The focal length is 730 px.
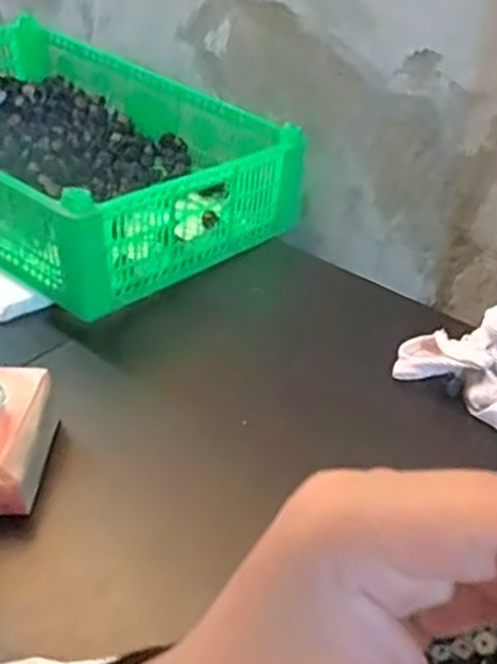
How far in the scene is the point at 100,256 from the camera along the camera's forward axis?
0.641m

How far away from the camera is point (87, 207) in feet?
2.019

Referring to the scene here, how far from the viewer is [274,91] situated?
0.862 m

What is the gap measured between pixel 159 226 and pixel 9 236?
13.7 cm

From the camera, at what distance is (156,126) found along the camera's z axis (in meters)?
0.913

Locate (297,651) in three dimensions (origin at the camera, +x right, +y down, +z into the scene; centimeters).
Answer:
(1.0, 6.3, 13.9)

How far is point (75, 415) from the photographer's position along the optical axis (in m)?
0.591

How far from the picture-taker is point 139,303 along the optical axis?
701mm

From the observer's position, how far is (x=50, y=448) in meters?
0.556

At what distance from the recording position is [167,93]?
2.920 ft

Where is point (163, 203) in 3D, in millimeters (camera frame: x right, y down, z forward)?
(-73, -113, 677)

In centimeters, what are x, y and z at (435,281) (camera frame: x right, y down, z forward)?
(21.8, -5.7, 82.3)

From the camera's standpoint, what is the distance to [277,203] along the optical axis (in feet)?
2.628
